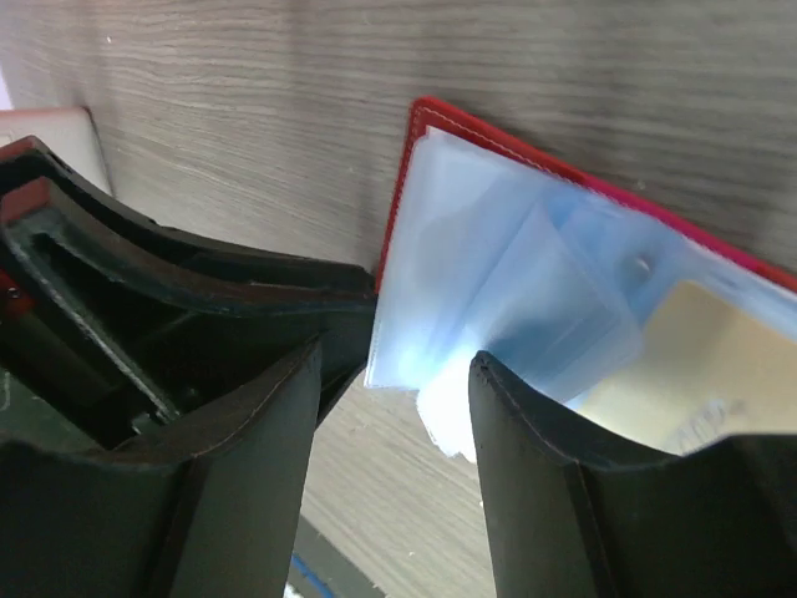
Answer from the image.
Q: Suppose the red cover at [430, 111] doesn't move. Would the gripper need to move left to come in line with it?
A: No.
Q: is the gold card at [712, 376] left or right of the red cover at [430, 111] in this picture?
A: right
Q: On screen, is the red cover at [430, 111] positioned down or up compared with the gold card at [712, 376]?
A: up
